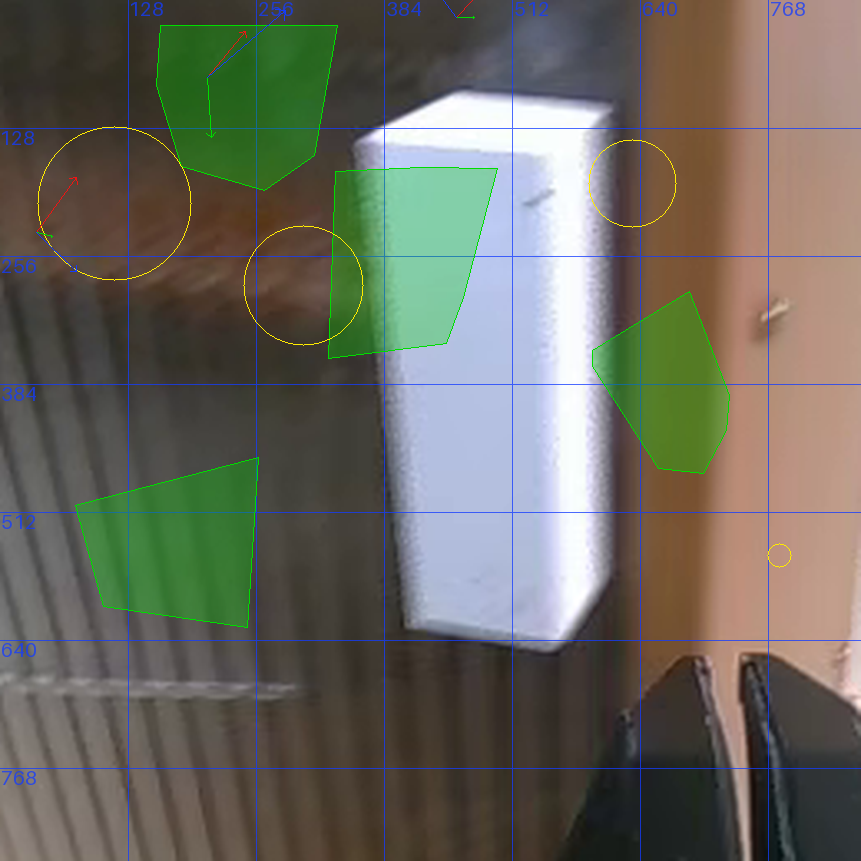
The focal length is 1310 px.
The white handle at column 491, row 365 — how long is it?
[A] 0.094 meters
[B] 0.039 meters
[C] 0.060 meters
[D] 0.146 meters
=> [C] 0.060 meters
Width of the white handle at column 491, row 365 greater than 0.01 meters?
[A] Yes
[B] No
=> [A] Yes
